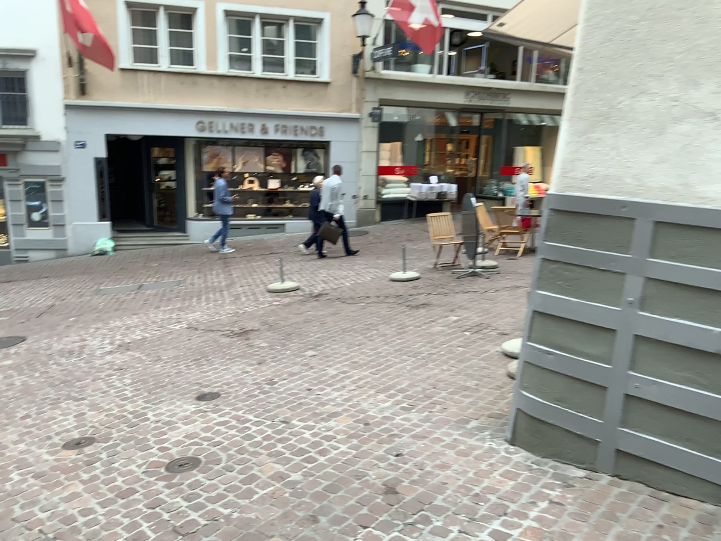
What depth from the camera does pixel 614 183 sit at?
286 centimetres

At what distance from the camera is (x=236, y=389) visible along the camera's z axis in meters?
4.78

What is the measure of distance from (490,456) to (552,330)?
2.63 feet

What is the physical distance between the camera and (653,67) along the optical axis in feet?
8.89

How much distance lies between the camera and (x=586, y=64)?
2945 mm

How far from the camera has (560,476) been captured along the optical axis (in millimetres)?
3000

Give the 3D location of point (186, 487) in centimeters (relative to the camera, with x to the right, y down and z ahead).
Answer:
(-89, 115, 317)

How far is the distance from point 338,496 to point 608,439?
52.7 inches

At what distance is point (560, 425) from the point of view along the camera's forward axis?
10.0 feet

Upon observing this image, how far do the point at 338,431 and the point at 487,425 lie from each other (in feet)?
3.10

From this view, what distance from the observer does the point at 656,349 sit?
272cm

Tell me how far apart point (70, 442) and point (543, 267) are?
10.4 feet

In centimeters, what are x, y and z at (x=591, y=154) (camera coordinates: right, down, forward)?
(116, -57, 294)

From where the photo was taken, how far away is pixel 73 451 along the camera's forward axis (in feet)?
12.5

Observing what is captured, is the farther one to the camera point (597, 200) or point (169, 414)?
point (169, 414)

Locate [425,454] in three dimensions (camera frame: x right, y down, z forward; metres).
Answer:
(0.40, 1.04, 3.41)

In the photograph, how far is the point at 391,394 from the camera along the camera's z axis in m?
4.47

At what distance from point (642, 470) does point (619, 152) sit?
4.88 ft

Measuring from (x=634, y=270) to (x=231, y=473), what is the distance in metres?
2.33
